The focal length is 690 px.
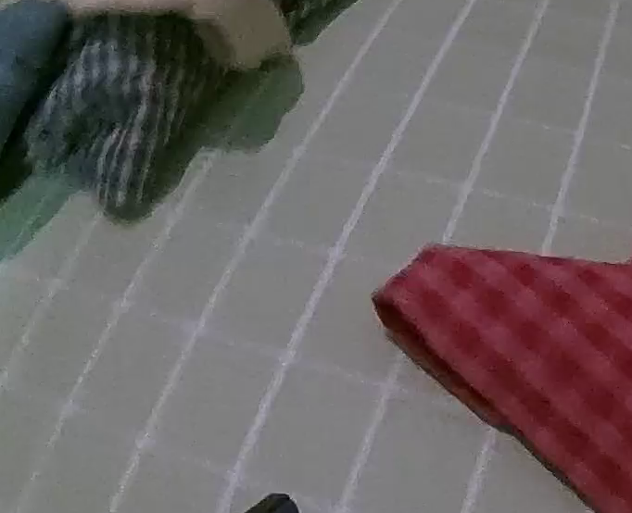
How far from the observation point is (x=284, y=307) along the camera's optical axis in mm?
268

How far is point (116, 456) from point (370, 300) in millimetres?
114

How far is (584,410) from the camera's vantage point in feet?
0.702

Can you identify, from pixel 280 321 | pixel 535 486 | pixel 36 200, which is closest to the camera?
pixel 535 486

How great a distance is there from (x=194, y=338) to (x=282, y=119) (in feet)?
0.386

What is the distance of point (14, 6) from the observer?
11.13 inches

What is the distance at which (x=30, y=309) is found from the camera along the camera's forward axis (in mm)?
289

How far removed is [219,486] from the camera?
0.232 metres

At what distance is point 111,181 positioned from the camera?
29.8 cm

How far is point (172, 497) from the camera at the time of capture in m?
0.232

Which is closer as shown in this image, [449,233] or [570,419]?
[570,419]

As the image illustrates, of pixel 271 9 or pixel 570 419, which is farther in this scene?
pixel 271 9

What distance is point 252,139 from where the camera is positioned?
1.059 feet

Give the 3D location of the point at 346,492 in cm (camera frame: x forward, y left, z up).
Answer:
(22.3, -0.8, -7.9)

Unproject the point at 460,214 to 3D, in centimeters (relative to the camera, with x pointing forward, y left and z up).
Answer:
(28.1, -5.9, 1.8)

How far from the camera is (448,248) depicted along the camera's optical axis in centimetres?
25.4

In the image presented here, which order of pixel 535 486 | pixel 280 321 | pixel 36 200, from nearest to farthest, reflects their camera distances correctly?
pixel 535 486 < pixel 280 321 < pixel 36 200

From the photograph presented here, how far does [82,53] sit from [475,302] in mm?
202

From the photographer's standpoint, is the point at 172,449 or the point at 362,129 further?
the point at 362,129

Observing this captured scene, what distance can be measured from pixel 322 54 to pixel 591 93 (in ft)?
0.454

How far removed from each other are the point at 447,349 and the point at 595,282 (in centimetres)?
5.9

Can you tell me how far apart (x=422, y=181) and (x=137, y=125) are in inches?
5.05

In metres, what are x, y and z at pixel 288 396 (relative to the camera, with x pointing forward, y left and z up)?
(0.247, 0.011, -0.050)
